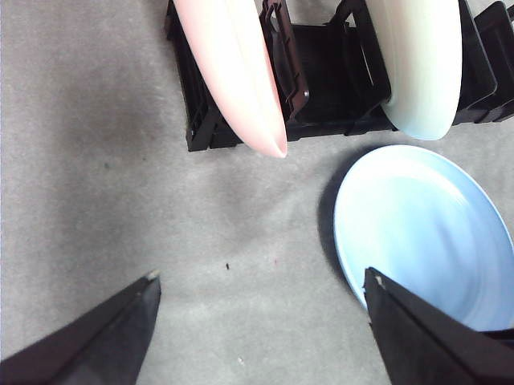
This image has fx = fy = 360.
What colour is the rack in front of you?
The rack is black.
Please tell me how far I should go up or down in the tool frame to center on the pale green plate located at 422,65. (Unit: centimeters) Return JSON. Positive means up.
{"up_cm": 6.5}
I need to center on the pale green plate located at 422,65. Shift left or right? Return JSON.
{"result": "right"}
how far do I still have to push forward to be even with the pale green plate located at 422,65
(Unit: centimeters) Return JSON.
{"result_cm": 14.4}
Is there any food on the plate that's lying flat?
No, it's empty.
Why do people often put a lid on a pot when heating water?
A lid keeps the heat in, so the water boils sooner.
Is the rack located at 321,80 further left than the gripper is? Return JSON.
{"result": false}
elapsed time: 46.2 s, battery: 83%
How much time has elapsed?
46.2 s
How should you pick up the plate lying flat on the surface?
Grip it gently by its rim.
